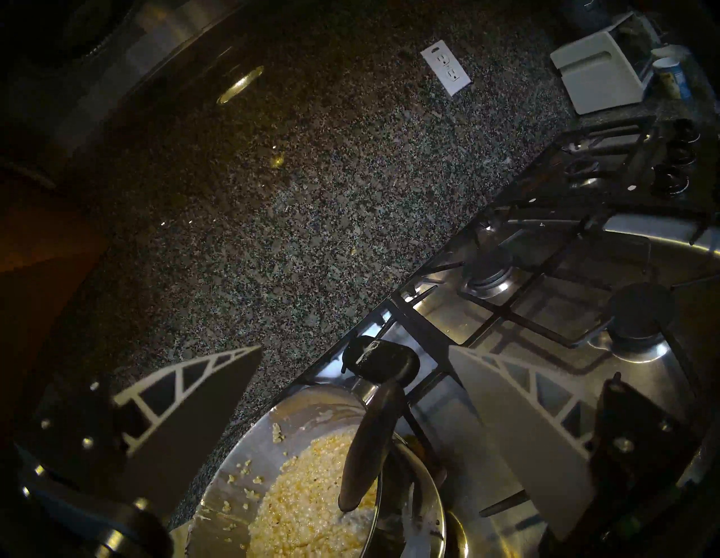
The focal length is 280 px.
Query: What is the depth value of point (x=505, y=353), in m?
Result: 0.312 meters.
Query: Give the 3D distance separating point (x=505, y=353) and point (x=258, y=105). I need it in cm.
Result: 56.2 centimeters.
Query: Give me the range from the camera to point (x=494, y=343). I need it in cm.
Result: 33.4 centimeters.
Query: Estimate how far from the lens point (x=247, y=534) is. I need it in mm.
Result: 214 millimeters.
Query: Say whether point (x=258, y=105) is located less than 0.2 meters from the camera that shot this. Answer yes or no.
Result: No.
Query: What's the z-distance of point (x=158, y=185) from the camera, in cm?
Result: 45.5 centimeters.
